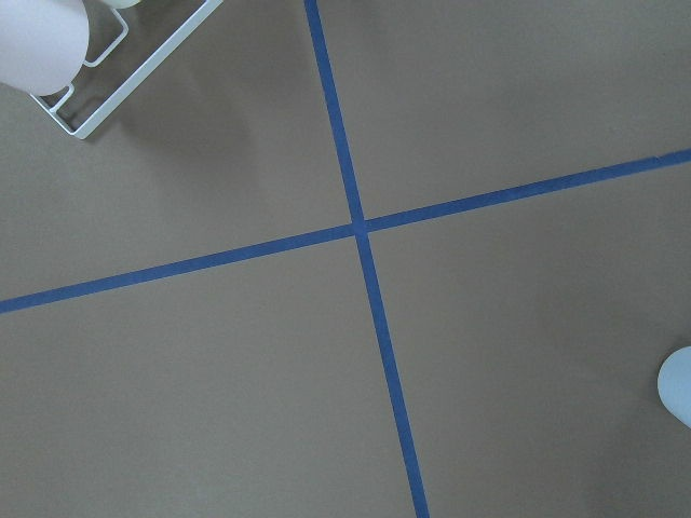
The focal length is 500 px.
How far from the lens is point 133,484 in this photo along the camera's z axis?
0.401 m

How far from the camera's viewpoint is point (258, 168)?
401 millimetres

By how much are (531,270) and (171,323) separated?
11.29 inches

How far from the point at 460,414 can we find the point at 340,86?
0.899ft

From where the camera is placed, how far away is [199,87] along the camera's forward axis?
1.329 feet

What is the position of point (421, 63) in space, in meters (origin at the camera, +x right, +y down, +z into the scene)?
(0.060, -0.157, 0.396)

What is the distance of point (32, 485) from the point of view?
0.406m

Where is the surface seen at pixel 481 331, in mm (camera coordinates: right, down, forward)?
(104, 54, 389)

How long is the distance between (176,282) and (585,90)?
35.5cm

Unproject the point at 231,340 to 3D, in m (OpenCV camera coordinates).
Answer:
(-0.091, 0.063, 0.399)

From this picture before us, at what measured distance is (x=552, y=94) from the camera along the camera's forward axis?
39.0 cm

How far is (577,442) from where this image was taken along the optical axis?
15.09 inches

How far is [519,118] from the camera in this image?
39.1 cm

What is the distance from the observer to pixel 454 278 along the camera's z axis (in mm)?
391

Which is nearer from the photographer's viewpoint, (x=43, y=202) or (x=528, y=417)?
(x=528, y=417)

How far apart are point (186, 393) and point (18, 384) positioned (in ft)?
0.459

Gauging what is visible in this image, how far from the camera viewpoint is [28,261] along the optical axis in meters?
0.410

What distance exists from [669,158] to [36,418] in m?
0.542

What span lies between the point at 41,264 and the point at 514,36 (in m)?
0.421
